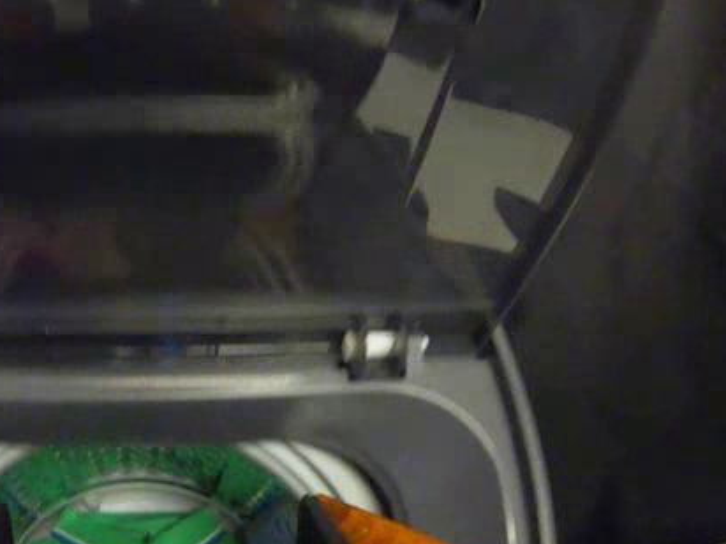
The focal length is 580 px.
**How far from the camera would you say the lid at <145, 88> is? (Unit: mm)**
148

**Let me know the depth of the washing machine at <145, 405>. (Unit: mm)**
233

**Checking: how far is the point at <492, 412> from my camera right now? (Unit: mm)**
274

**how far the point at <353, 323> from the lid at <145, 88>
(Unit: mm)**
157

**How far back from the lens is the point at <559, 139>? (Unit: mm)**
218

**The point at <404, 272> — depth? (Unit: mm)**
250

